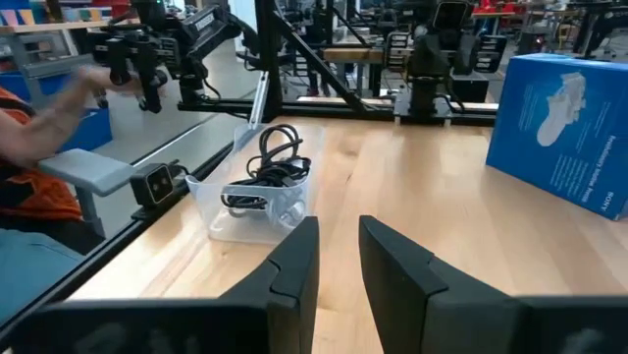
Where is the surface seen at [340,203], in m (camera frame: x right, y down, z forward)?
(0.042, 0.036, 0.452)

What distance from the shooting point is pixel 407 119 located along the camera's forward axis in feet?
2.463

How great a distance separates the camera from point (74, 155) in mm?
805

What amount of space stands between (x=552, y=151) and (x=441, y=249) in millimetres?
246

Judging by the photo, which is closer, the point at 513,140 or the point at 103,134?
the point at 513,140

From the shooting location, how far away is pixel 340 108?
83.7 centimetres

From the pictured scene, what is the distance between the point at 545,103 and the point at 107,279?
59.8 cm

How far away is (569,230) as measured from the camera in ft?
1.264

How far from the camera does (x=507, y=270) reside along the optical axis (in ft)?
1.074

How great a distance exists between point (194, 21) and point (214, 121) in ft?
10.244

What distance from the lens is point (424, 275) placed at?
64mm

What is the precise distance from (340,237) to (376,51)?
2.008 m

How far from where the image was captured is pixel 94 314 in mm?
34

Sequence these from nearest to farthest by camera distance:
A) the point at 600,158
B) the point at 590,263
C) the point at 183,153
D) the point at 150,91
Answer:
the point at 590,263
the point at 600,158
the point at 150,91
the point at 183,153

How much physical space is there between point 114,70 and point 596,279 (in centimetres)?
90.7

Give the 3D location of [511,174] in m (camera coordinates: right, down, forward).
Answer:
(0.326, -0.005, 0.511)

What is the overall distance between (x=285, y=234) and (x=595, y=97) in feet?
1.376

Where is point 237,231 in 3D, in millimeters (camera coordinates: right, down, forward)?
(-88, 65, 381)

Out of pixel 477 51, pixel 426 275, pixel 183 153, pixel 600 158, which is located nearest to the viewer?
pixel 426 275

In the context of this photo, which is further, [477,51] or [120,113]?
[120,113]

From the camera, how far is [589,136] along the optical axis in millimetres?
405

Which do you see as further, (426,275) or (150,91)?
(150,91)

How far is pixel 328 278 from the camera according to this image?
32.4 cm
